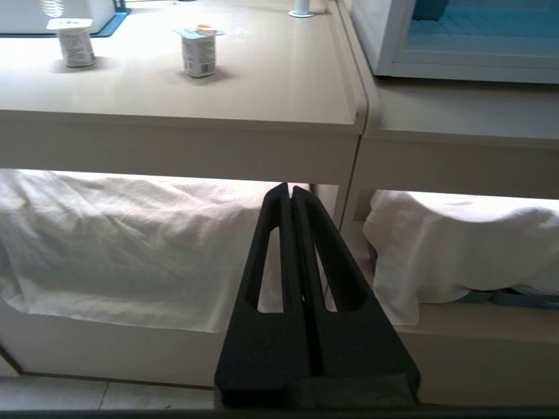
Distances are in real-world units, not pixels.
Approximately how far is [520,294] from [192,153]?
2.624ft

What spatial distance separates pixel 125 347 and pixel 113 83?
26.60 inches

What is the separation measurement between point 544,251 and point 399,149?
0.49 m

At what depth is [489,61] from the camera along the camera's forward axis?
561 mm

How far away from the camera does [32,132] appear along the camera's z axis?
50.4 centimetres

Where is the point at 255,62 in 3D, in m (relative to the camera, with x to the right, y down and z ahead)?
(-0.041, -0.245, 0.631)

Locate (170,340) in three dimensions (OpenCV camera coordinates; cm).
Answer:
(-26.3, 31.4, 89.0)

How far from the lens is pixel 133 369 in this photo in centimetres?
102.8

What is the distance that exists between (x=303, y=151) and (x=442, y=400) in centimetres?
90.1

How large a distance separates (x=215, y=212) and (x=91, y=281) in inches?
13.34

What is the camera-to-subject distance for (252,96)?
53.7 cm

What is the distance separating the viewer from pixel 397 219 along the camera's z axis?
0.83 m

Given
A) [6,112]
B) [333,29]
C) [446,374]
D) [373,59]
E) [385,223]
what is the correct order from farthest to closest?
[446,374], [385,223], [333,29], [373,59], [6,112]

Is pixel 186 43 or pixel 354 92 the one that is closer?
pixel 354 92

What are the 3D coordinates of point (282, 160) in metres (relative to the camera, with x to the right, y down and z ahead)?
(0.004, -0.068, 0.533)

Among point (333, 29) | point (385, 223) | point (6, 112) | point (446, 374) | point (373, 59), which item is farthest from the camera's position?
point (446, 374)

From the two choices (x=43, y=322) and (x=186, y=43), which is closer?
(x=186, y=43)

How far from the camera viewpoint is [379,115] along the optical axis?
1.576 feet

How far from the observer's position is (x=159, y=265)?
0.82 metres

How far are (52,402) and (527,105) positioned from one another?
1319mm

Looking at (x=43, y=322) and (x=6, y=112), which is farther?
(x=43, y=322)

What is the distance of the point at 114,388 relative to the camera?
1079 mm

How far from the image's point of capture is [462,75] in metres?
0.57
